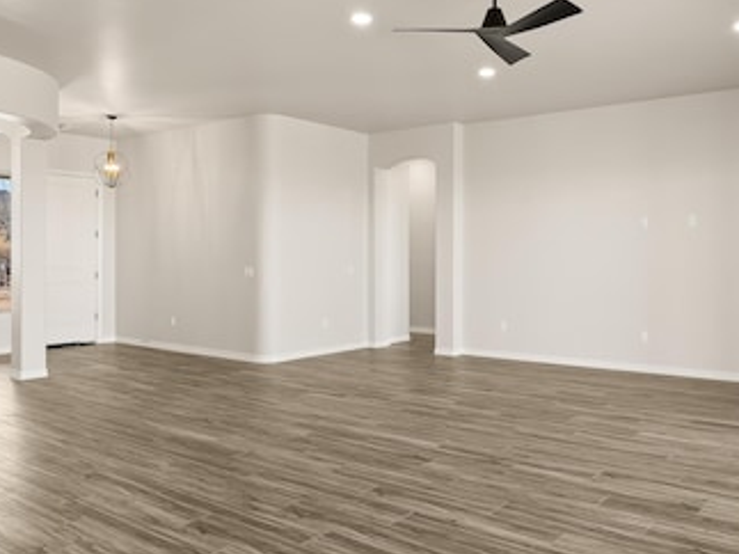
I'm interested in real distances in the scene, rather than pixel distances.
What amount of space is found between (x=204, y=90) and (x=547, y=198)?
4.18 m

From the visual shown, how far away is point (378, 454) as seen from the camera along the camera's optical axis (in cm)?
457

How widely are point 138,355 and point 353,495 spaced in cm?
615

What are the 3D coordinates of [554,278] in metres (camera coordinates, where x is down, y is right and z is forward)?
(0.01, 2.31, 8.08)

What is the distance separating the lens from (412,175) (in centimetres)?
1140

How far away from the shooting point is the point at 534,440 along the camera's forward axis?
480 cm

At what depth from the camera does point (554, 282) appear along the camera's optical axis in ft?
26.5

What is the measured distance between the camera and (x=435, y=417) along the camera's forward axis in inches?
218

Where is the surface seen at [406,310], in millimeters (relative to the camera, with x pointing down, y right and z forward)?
(499, 603, 10302)

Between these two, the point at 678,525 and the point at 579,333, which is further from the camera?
the point at 579,333

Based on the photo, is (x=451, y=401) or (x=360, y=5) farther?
(x=451, y=401)

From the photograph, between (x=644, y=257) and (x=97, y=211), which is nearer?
(x=644, y=257)

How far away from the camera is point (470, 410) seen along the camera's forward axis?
5759mm

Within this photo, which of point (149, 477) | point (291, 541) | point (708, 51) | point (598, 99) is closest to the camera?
point (291, 541)

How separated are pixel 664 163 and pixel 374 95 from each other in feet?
10.9

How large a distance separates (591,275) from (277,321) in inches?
154

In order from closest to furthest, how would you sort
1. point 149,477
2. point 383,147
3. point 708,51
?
1. point 149,477
2. point 708,51
3. point 383,147

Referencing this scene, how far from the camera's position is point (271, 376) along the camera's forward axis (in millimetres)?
7547

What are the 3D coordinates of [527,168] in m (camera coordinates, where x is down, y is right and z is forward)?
(-1.38, 2.03, 8.30)

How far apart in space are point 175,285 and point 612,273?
5.93 metres

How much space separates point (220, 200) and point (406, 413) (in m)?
4.55

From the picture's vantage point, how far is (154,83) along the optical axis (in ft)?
22.8

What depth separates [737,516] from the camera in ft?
10.9
